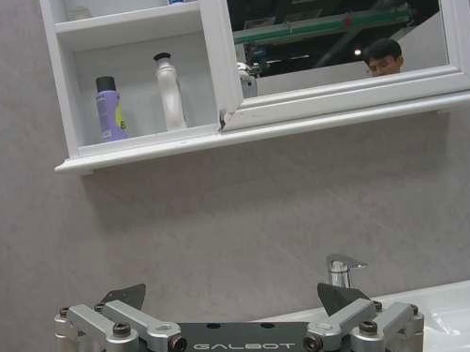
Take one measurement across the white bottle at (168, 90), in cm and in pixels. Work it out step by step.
Real span ≈ 14.0 cm
Endpoints: (162, 54), (176, 128)
Apparent span = √((176 − 162)² + (128 − 54)²) = 75 px
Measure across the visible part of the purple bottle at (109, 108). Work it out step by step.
Real span ≈ 11.6 cm
Endpoints: (104, 76), (115, 140)
Apparent span = √((115 − 104)² + (140 − 76)²) = 65 px
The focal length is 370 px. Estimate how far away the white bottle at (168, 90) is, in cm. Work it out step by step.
Depth = focal length × real span ÷ apparent span = 370 × 14.0 ÷ 75 = 69.1 cm
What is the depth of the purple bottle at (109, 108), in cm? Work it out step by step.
Depth = focal length × real span ÷ apparent span = 370 × 11.6 ÷ 65 = 66.0 cm
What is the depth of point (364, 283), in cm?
78.2
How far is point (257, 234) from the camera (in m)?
0.770
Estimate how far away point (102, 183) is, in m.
0.754
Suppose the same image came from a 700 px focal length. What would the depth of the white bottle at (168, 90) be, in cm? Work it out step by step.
Depth = focal length × real span ÷ apparent span = 700 × 14.0 ÷ 75 = 130.7 cm
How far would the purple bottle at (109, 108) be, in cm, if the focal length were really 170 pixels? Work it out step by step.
Depth = focal length × real span ÷ apparent span = 170 × 11.6 ÷ 65 = 30.3 cm
